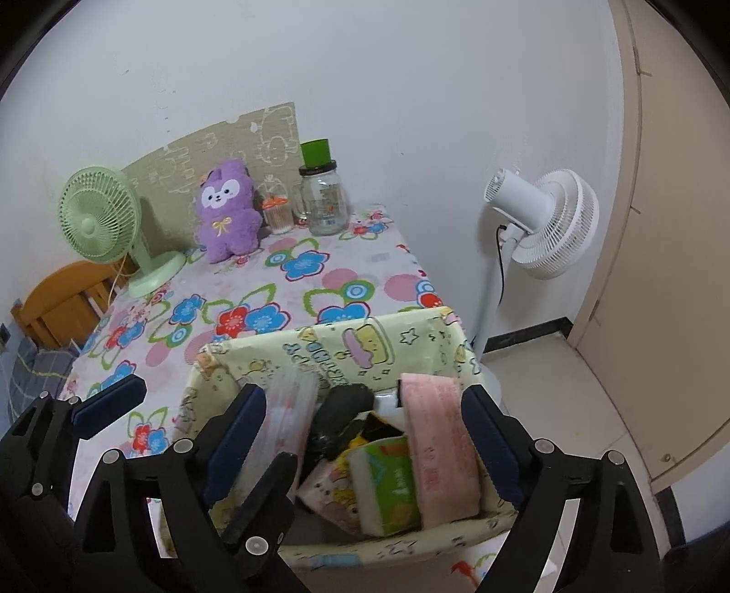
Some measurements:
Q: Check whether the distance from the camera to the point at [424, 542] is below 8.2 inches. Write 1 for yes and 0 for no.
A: 1
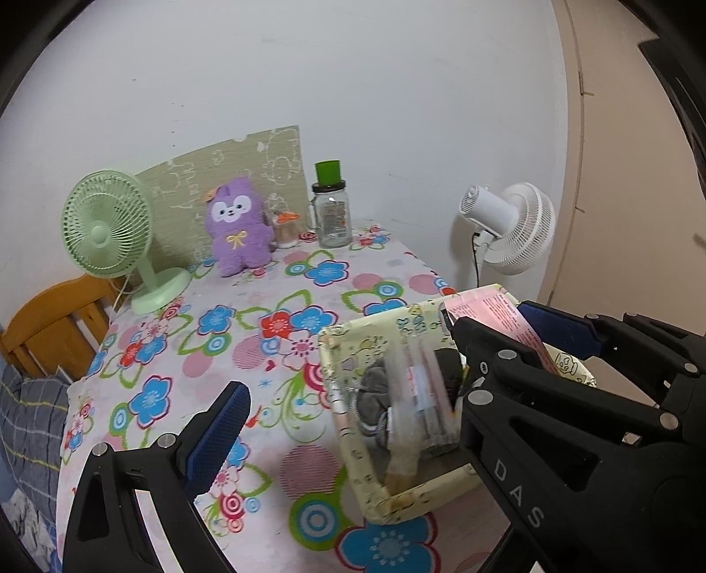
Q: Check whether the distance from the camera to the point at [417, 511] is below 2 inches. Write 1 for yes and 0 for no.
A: 0
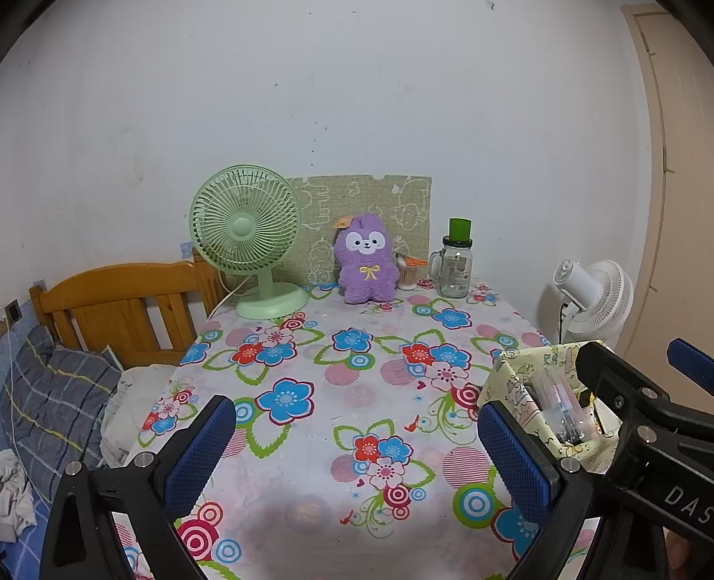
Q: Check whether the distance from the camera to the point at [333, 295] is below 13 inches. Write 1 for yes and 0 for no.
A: 0
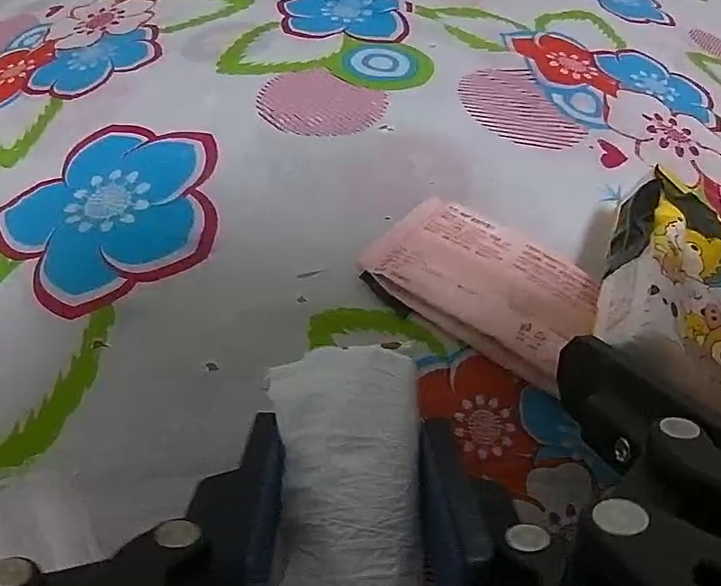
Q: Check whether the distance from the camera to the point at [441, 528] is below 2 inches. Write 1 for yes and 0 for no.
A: 0
